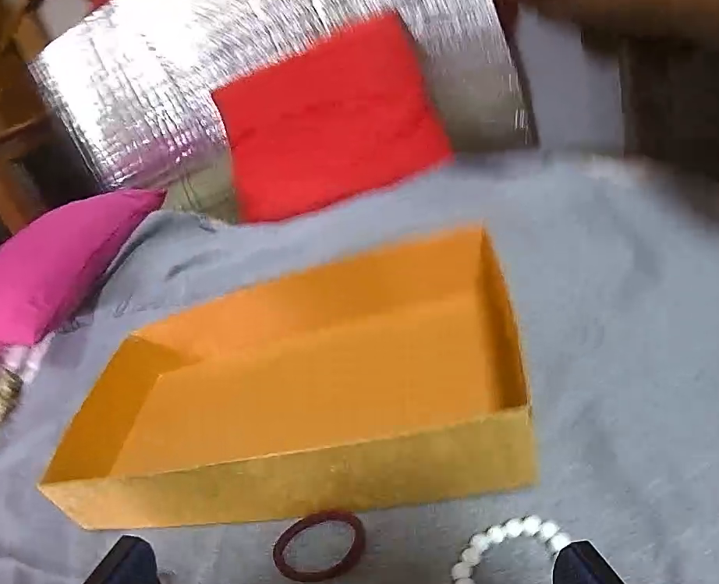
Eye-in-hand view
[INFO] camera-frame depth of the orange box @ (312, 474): 242 mm
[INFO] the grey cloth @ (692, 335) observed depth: 295 mm
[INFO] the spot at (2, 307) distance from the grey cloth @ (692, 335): 820 mm
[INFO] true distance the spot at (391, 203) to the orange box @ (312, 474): 508 mm
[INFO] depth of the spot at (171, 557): 278 mm
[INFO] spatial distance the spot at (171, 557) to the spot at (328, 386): 182 mm
